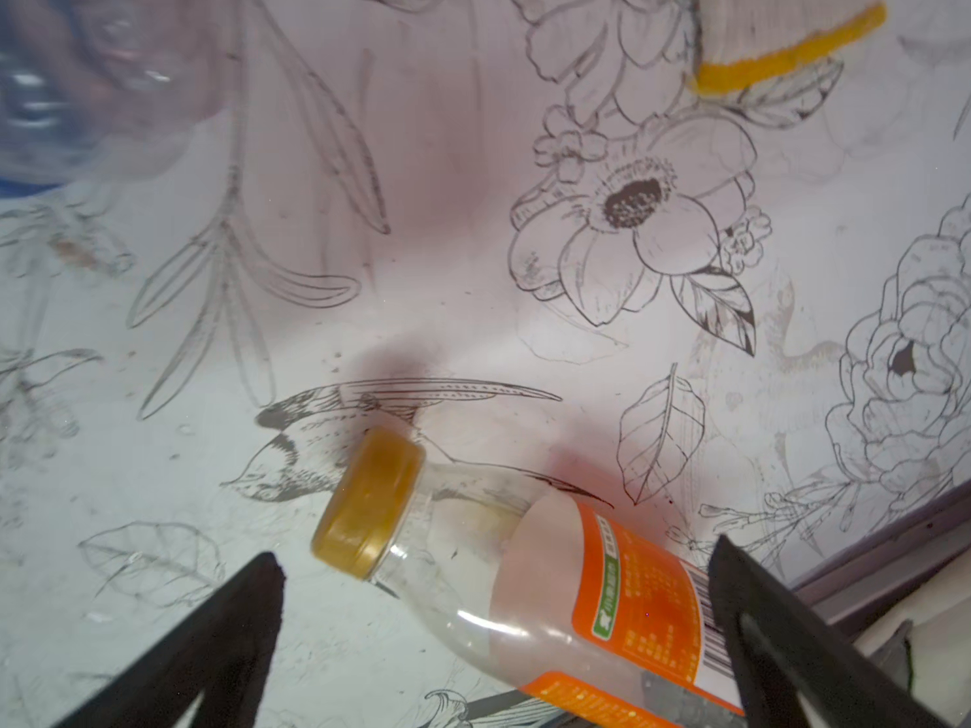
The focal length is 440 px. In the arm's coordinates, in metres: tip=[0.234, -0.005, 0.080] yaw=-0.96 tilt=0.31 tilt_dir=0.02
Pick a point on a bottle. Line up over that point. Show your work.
Bottle: pixel (555, 598)
Spot straight below the gripper: (465, 426)
Offset right in the picture: about 0.023 m
Offset up in the picture: about -0.034 m
Picture right, in the arm's axes = (cos(yaw), sin(yaw)) = (cos(-0.96), sin(-0.96)) = (0.574, -0.819)
Picture up, in the arm's axes = (-sin(yaw), cos(yaw)) = (0.819, 0.574)
Move = offset right * picture right + offset up * picture up = 0.023 * (0.574, -0.819) + (-0.034) * (0.819, 0.574) = (-0.015, -0.038) m
Goal = tip + move = (0.234, -0.005) + (-0.015, -0.038) = (0.219, -0.043) m
Length of the move = sqrt((-0.015)^2 + (-0.038)^2) = 0.041 m
Lined up to begin with (within 0.02 m)? 0.041 >= 0.02, so no
